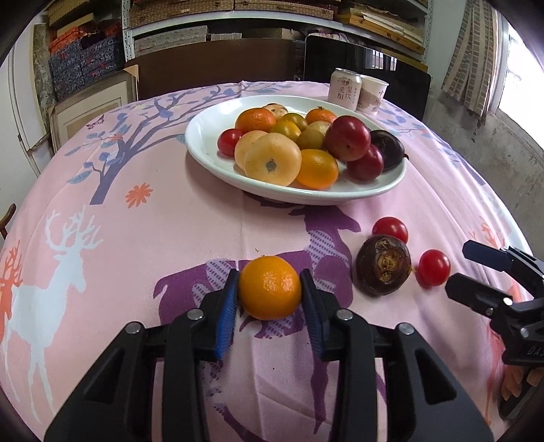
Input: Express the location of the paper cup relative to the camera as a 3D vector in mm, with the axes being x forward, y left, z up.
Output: (328, -218, 283)
